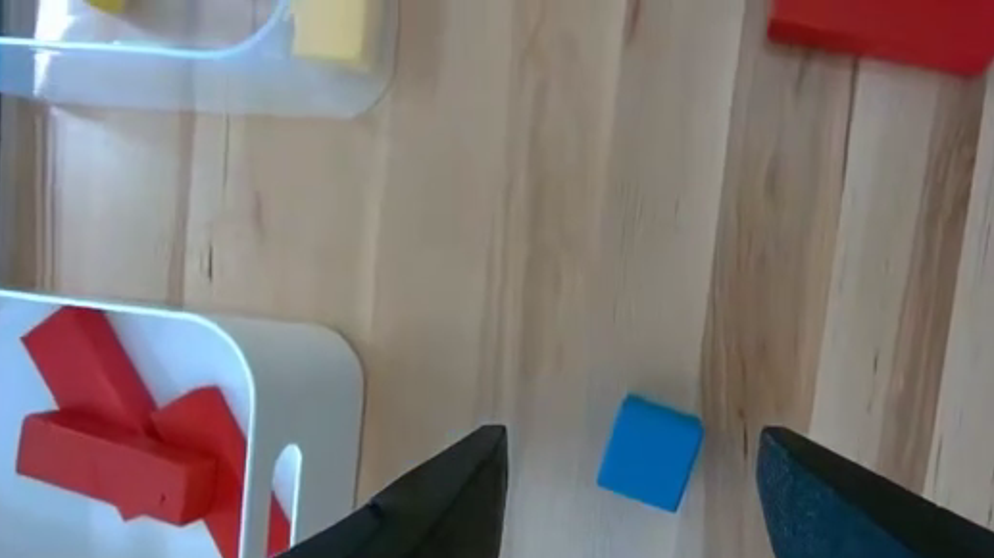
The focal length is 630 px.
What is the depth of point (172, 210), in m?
0.269
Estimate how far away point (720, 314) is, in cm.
23.9
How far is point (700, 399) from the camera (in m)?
0.242
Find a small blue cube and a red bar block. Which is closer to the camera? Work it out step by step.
Small blue cube: at (652, 449), depth ≈ 21.6 cm
Red bar block: at (89, 456), depth ≈ 24.3 cm
Depths: 21.6 < 24.3
Closer to the camera: small blue cube
